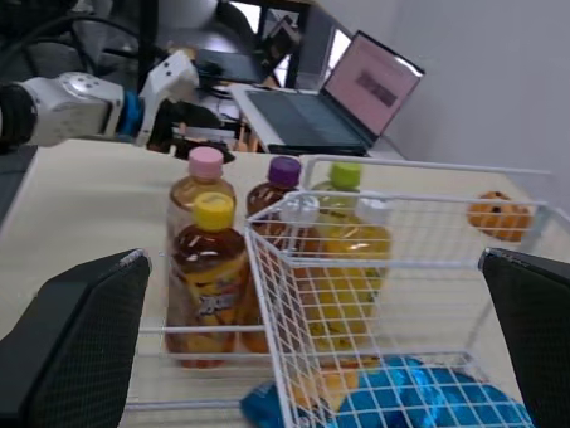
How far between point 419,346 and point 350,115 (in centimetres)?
88.4

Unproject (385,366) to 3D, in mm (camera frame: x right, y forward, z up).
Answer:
(69, 338, -105)

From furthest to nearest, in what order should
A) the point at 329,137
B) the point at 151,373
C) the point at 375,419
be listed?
1. the point at 329,137
2. the point at 151,373
3. the point at 375,419

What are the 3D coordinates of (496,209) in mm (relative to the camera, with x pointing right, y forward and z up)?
(308, 718, 6)

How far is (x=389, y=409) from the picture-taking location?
30.0 cm

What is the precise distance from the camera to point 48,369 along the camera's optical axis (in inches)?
2.37

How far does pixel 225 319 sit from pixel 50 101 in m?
0.269

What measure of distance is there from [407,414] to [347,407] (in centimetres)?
3.7

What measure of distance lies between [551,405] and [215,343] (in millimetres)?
363

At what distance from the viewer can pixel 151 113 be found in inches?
21.15

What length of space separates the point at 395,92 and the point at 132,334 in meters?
1.173

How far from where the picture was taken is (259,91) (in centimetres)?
135.5

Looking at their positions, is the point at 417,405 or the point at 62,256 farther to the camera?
the point at 62,256

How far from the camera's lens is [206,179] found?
414 mm

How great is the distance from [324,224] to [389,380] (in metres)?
0.118

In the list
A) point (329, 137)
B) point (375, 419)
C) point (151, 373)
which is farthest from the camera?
point (329, 137)

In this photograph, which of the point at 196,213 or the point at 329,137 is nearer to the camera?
the point at 196,213

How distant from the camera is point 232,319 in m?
0.406

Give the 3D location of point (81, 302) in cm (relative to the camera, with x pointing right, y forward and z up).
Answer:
(-2.9, 7.0, -1.3)

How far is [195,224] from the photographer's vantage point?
1.242 ft

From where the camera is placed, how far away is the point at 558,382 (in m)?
0.076

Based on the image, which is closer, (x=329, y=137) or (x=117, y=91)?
(x=117, y=91)

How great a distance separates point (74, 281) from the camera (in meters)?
0.075
